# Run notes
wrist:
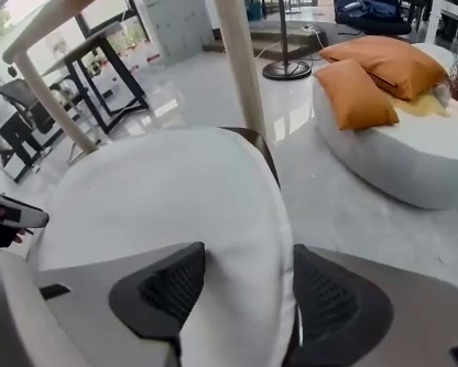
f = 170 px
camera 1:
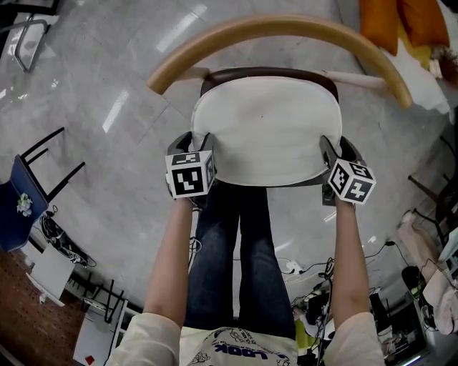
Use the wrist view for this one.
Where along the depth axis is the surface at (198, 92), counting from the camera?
1.34 m.
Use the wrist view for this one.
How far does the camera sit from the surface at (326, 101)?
0.54 m.
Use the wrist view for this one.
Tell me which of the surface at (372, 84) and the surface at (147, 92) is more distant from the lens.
The surface at (147, 92).
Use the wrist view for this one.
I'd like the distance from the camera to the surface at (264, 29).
1.68 m.
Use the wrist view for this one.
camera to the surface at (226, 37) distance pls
0.12 m.
